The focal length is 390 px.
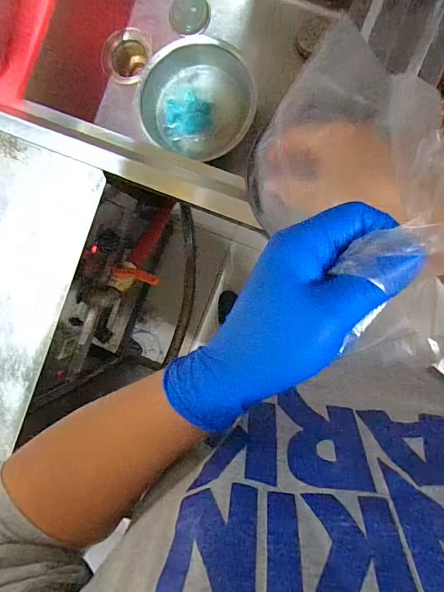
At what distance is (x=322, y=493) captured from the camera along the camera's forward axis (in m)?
0.20

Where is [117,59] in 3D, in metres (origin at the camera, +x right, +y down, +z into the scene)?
(-0.239, -0.541, 0.899)

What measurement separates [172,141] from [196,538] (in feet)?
2.54

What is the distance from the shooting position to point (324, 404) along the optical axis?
27.0 cm

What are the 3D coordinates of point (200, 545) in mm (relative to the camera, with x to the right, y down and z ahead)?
(-10, 112, 172)

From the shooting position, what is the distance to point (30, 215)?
616 millimetres

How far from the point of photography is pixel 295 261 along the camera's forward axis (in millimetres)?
208

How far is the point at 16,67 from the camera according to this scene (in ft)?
2.03

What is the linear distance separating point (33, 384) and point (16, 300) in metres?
0.14

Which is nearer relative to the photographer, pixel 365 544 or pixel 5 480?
pixel 365 544

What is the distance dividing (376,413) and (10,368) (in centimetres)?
58.6

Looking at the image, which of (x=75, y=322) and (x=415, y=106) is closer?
(x=415, y=106)

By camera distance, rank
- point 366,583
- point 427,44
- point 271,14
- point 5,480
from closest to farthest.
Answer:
point 366,583 < point 5,480 < point 427,44 < point 271,14

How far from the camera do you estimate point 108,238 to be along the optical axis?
35.44 inches

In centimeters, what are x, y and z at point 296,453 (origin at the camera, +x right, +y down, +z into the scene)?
(4.4, 9.3, 22.8)

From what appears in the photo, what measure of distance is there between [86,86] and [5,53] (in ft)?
1.56

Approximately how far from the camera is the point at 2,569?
216 mm

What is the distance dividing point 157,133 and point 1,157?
0.31 metres

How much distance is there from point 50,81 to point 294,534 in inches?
44.92

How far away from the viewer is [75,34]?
3.175 ft

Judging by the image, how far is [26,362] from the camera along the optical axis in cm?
62.7

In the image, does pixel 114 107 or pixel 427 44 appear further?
pixel 114 107

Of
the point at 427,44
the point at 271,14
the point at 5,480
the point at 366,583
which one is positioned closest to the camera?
the point at 366,583
